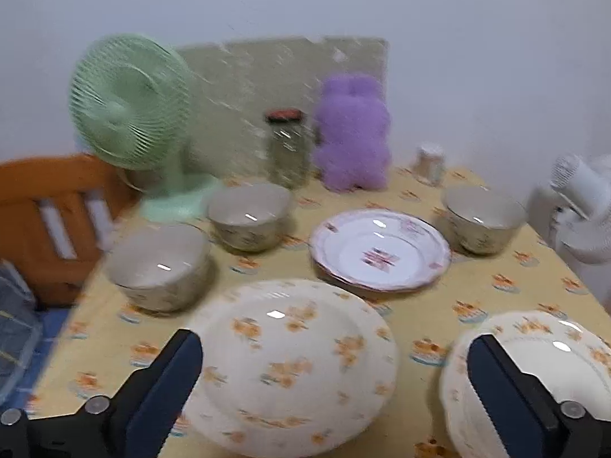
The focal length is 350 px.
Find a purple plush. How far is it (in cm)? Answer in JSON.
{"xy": [350, 116], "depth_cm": 58.4}
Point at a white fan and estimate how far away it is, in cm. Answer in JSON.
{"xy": [607, 215], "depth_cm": 60.3}
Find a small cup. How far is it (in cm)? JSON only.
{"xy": [478, 205], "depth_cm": 49.2}
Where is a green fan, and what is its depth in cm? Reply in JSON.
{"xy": [131, 86], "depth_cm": 37.7}
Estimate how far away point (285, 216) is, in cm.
43.9
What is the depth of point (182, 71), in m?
0.398
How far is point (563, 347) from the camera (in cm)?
29.5
